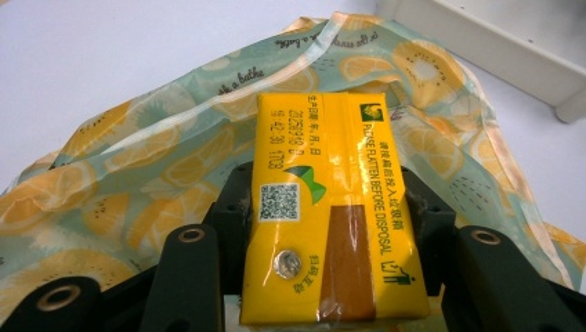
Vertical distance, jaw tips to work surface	8 cm
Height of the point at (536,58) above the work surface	3 cm
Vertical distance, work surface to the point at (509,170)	3 cm
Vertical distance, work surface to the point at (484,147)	3 cm
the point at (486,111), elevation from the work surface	4 cm
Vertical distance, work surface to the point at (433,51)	6 cm
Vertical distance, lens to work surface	18 cm
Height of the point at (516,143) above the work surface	0 cm
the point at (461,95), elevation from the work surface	4 cm
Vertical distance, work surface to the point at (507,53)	2 cm
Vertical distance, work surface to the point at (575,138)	0 cm
